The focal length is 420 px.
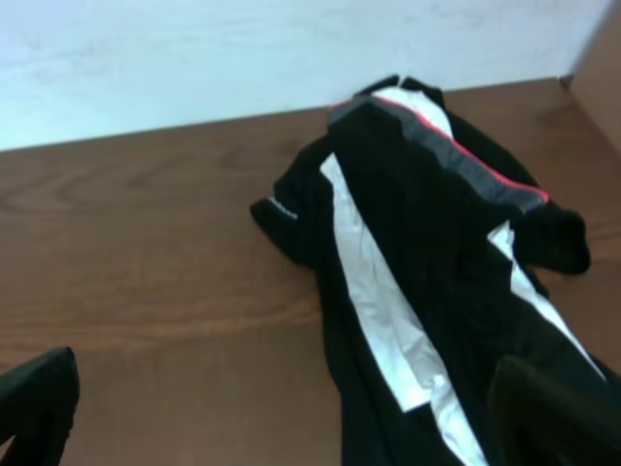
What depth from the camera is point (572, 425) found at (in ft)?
0.237

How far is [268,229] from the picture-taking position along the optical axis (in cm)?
53.4

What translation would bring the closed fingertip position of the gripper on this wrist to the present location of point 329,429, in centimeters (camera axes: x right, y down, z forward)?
(2.4, 15.7, 31.7)

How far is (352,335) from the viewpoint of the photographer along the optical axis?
1.477ft

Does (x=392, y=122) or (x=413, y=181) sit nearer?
(x=413, y=181)

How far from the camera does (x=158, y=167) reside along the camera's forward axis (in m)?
0.602

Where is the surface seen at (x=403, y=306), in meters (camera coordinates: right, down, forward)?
(0.098, 0.078, 0.456)

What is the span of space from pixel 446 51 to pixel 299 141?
0.255m

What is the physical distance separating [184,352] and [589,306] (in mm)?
452

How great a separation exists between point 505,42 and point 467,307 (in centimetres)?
42.7

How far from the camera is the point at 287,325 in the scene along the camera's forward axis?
1.543 ft

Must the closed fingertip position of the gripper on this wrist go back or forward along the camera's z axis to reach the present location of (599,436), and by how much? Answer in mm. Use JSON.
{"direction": "back", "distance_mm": 28}

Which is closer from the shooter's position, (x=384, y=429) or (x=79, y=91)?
(x=384, y=429)

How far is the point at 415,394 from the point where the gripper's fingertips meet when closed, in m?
0.352

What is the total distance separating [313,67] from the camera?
0.610 meters

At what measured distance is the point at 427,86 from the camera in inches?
25.96

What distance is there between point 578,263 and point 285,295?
340mm

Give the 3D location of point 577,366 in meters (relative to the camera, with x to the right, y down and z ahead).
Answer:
(0.246, 0.124, 0.401)

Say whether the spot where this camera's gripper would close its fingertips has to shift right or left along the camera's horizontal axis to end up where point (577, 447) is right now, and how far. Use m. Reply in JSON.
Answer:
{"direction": "right", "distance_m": 0.050}

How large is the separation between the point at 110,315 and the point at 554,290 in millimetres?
511

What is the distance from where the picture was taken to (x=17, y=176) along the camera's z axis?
0.593 metres

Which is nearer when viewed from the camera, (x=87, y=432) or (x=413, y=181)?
(x=87, y=432)

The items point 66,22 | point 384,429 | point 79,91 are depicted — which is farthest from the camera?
point 79,91

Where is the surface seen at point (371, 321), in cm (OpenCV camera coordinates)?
(6.5, 9.5, 45.6)

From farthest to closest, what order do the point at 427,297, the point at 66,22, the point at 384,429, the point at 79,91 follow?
the point at 79,91, the point at 66,22, the point at 427,297, the point at 384,429

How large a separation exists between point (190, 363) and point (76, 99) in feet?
1.350

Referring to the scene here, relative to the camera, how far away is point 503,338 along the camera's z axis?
42.5cm
